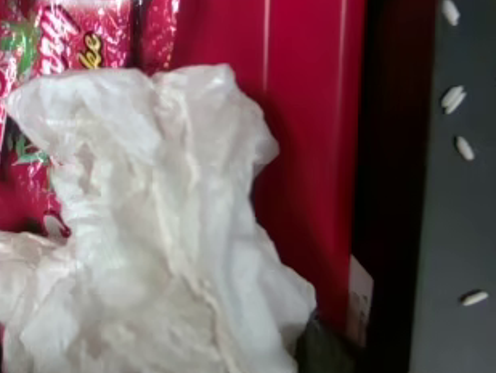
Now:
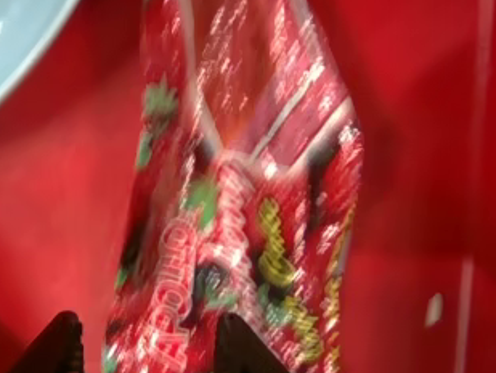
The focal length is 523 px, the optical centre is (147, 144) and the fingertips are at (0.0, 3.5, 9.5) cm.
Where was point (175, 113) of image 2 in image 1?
out of view
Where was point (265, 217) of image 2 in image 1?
[85, 56]
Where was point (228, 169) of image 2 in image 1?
[50, 15]
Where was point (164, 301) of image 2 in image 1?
out of view
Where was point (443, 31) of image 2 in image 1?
out of view
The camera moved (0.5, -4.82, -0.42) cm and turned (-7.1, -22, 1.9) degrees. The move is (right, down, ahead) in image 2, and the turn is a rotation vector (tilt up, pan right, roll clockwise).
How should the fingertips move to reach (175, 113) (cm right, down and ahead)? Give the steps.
Match in image 1: out of view, so can't triangulate
Estimated depth ≈ 10.5 cm
Right of the camera = (x - centre x) · depth / focal length = (175 - 147) · 10.5 / 523 = 0.6 cm
Down from the camera = (y - centre y) · depth / focal length = (113 - 144) · 10.5 / 523 = -0.6 cm
From the fingertips = (right, down, depth) - fingertips = (0.6, -0.6, 10.5) - (0.0, 3.5, 9.5) = (0.6, -4.1, 1.0) cm
Is that point where the fingertips would close? no
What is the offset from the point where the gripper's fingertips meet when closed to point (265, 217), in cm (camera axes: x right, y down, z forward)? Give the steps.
Match in image 1: (85, 56)
Lens distortion: small
Without the rotation = (85, 56) rotated by (7.1, 22, -1.9) degrees = (287, -18)
Parallax in y = -18 - 217 = -235 px
Pixels from centre = -18 - 144 = -162 px
Depth = (focal length · move down - pixels from centre · move ahead) / parallax = (523 · (-4.82) - (-162) · (-0.42)) / (-235) = (-2520.86 - 68.04) / (-235) = -2588.9 / (-235) = 11.0 cm
Right of the camera = (x - centre x) · depth / focal length = (265 - 147) · 11.0 / 523 = 2.5 cm
Down from the camera = (y - centre y) · depth / focal length = (217 - 144) · 11.0 / 523 = 1.5 cm
From the fingertips = (right, down, depth) - fingertips = (2.5, 1.5, 11.0) - (0.0, 3.5, 9.5) = (2.5, -2.0, 1.5) cm
Is that point where the fingertips would close? no
